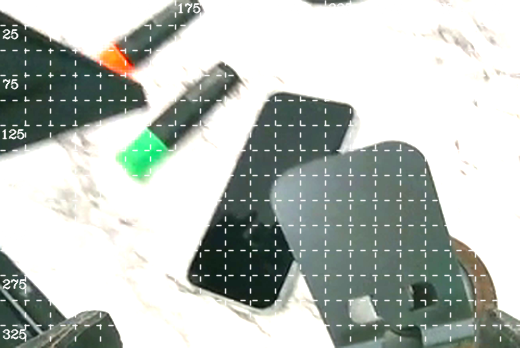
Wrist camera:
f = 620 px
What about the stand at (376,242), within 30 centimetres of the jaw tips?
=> Yes.
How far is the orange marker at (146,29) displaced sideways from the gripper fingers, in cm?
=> Left by 12.5 centimetres.
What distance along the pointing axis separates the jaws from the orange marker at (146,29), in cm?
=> 36.0 centimetres.
